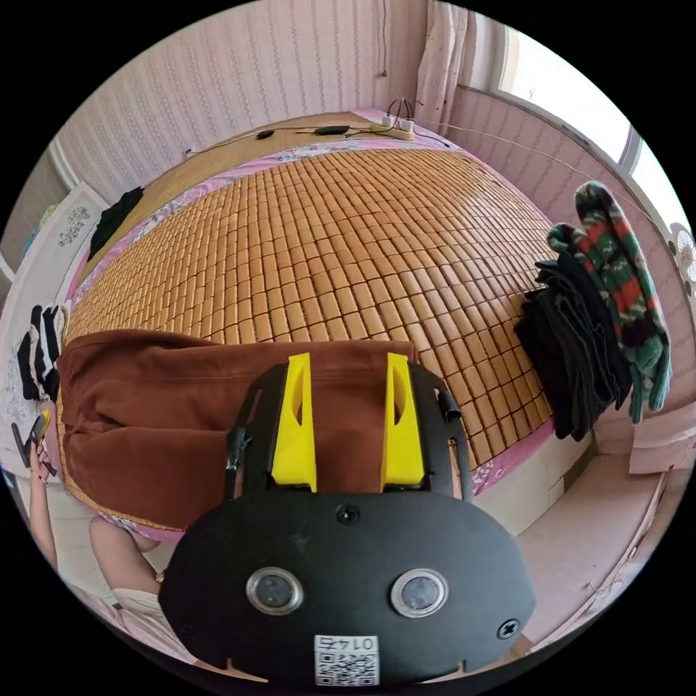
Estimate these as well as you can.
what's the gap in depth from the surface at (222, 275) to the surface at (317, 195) It's 6.4 cm farther away.
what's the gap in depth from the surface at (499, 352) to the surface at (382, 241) It's 6.7 cm farther away.
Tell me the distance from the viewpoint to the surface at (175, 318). Close to 30.9 cm.
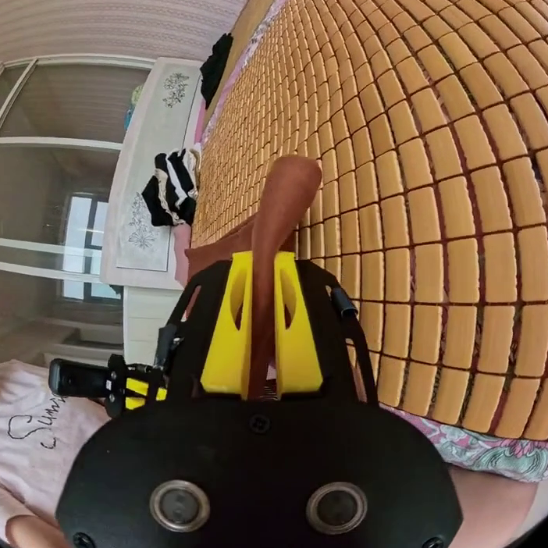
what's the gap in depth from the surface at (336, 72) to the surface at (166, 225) It's 100.7 cm farther away.
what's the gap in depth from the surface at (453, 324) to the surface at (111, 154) It's 117.2 cm farther away.
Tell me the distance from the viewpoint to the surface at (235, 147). Close to 57.1 cm.
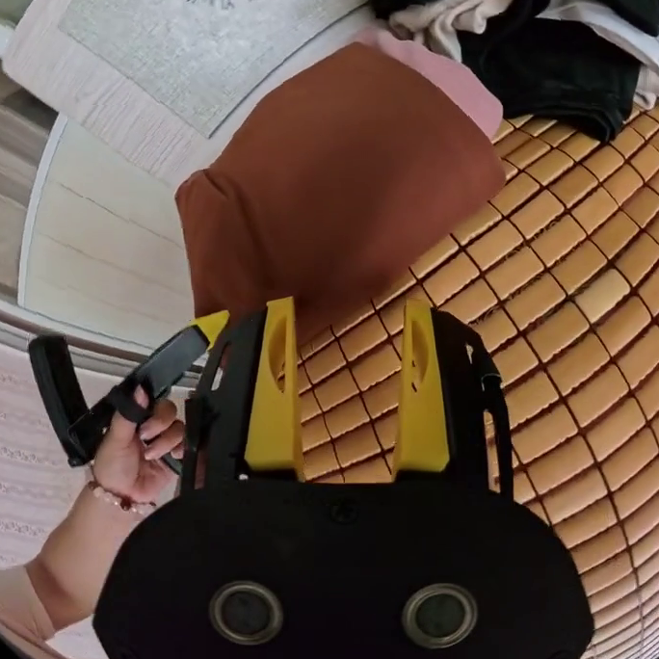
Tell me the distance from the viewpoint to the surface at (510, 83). Close to 13.4 cm.
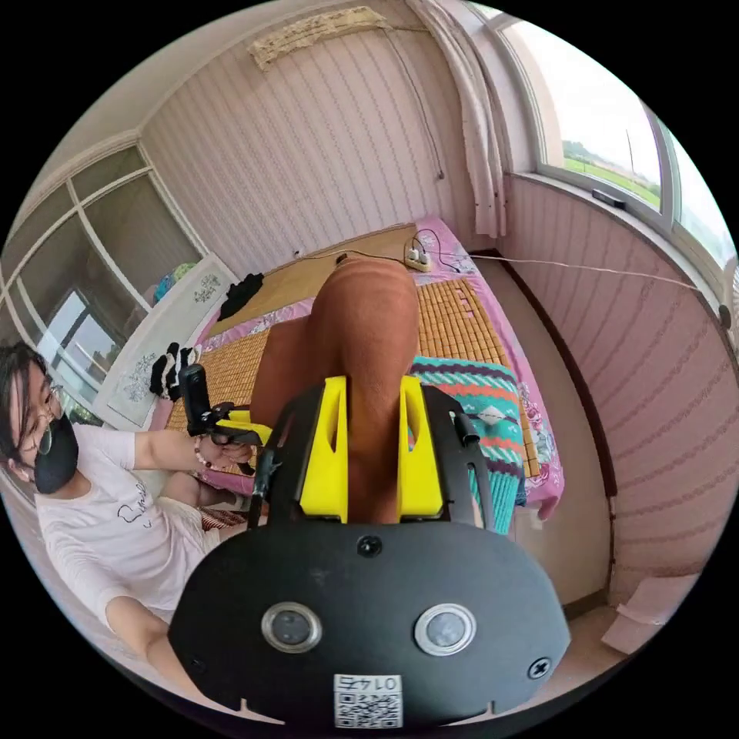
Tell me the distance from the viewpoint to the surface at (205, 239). Close to 172.6 cm.
